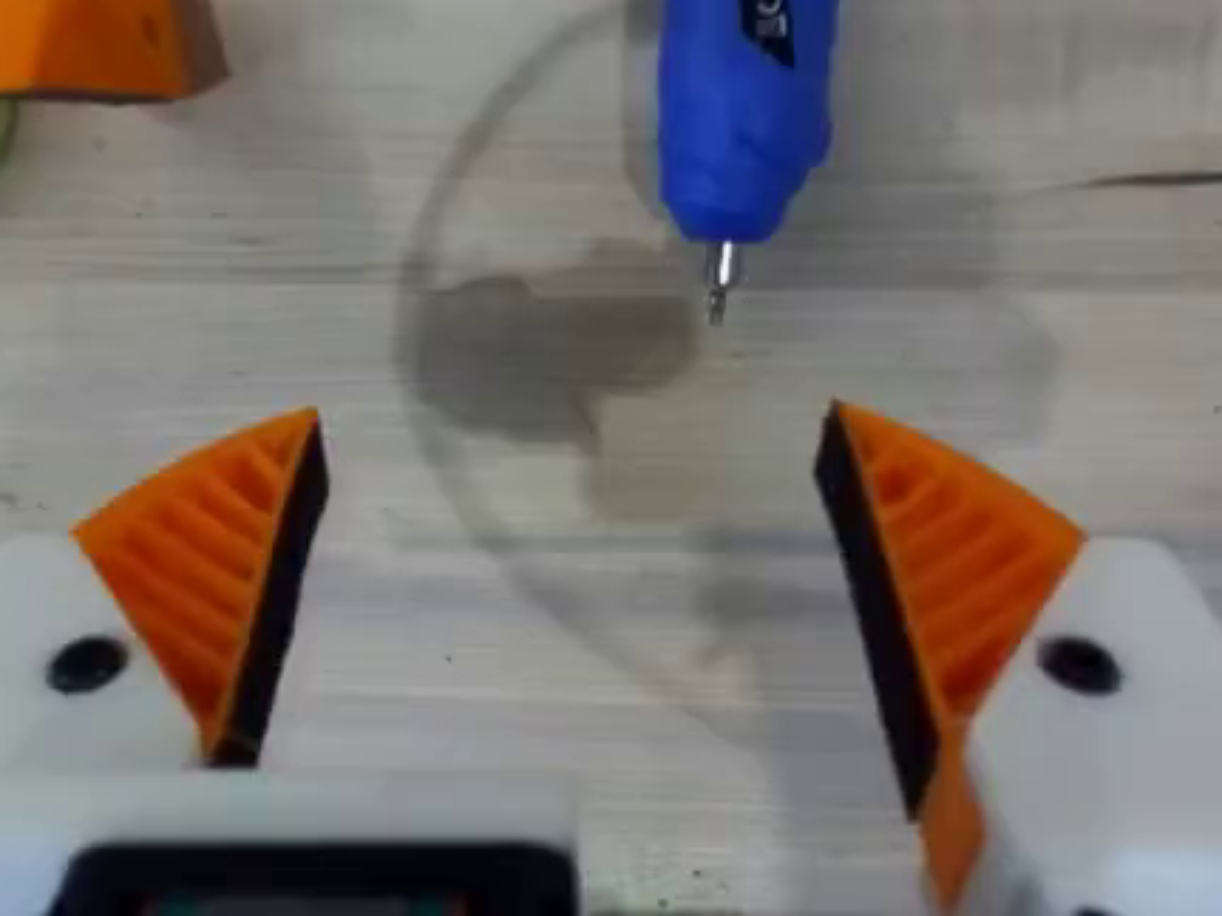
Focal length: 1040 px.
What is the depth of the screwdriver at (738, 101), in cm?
27.5
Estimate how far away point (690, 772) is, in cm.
36.5
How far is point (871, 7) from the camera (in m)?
0.300
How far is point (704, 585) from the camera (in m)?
0.347
